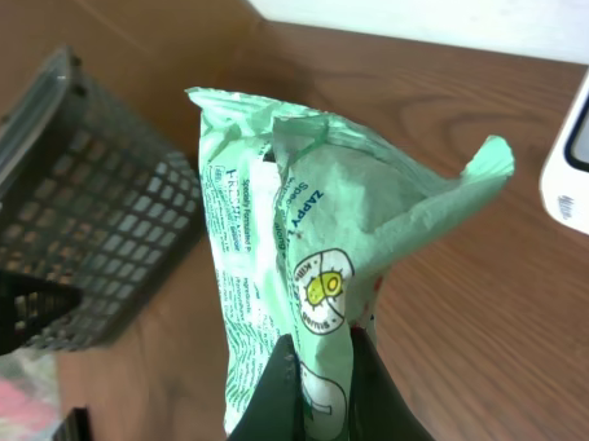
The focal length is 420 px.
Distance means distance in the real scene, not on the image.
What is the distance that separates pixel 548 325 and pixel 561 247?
65mm

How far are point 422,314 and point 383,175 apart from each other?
326 millimetres

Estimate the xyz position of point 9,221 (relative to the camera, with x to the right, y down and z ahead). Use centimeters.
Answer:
(-33.5, 0.1, 50.5)

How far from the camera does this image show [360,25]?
25.25 inches

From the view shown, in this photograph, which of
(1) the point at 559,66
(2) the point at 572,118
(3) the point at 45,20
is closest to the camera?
(2) the point at 572,118

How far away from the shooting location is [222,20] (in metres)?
0.88

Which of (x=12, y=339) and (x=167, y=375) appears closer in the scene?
(x=12, y=339)

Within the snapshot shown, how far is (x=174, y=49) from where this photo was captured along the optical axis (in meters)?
0.85

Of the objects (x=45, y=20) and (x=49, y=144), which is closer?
(x=49, y=144)

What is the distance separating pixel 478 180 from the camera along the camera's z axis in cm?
8.9

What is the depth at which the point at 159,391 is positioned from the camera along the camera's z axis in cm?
58.4

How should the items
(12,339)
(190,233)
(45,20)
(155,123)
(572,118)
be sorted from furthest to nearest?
(155,123)
(45,20)
(190,233)
(12,339)
(572,118)

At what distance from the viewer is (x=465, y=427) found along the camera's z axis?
1.060ft

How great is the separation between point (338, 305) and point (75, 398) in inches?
31.14

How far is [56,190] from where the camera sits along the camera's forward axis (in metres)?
0.52

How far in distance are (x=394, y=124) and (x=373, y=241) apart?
1.529 feet

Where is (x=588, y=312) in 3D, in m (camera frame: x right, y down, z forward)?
(0.219, 0.068, 0.302)

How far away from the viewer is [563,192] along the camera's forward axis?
0.978 feet

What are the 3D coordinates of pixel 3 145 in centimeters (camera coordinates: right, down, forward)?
(-40.5, -10.5, 59.5)

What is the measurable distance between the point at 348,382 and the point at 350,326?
0.40 inches

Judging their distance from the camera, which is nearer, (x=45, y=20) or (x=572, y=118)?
(x=572, y=118)

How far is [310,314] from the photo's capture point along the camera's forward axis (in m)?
0.08
